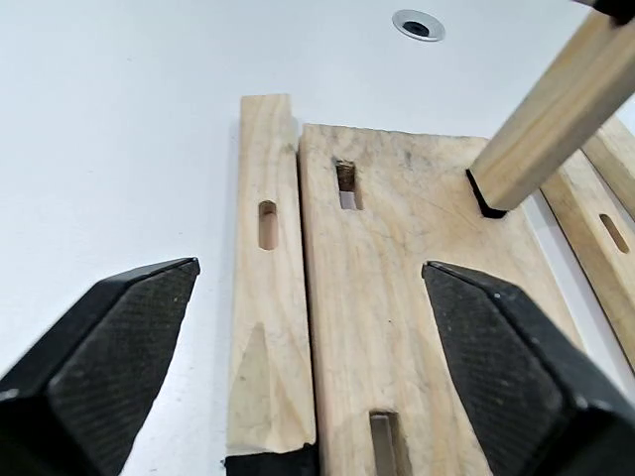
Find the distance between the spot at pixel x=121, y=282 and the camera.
6.7 cm.
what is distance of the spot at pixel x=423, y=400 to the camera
12.5 cm.
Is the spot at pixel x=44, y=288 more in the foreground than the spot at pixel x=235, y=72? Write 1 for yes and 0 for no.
1
